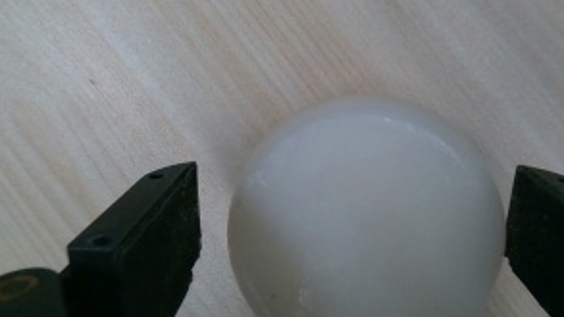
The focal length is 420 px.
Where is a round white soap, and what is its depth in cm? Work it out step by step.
Pixel: (366, 231)
Edge pixels: (241, 182), (491, 282)
Size in the image = sqrt((491 - 241)^2 + (282 - 182)^2) = 269 px
Real size: about 6.2 cm
Distance from the camera = focal length * real size / size in the image = 420 * 6.2 / 269 = 9.7 cm
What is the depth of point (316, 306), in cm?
9.5
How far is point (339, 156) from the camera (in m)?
0.093
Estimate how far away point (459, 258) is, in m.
0.094
